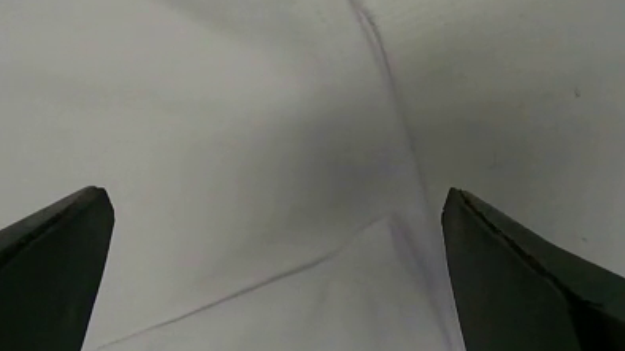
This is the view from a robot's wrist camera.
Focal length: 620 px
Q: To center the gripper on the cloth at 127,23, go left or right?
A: left
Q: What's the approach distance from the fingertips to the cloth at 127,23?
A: ~101 mm
